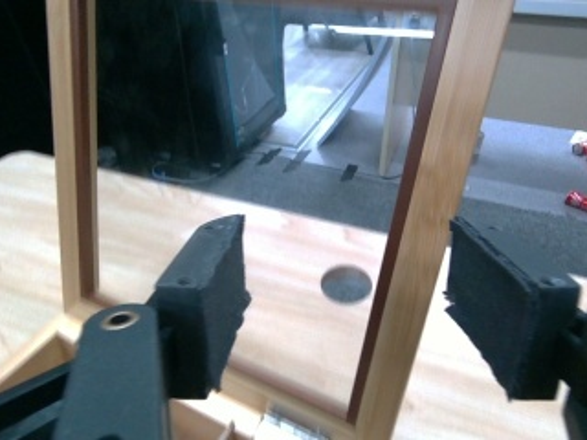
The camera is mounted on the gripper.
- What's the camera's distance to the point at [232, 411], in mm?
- That's 221 millimeters.
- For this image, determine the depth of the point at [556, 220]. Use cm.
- Looks like 145.4 centimeters.
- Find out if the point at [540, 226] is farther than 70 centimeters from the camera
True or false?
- true
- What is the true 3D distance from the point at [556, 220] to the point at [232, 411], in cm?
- The distance is about 161.2 centimeters.
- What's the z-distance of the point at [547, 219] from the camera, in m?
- It's roughly 1.463 meters from the lens.
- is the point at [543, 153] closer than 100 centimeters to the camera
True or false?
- false
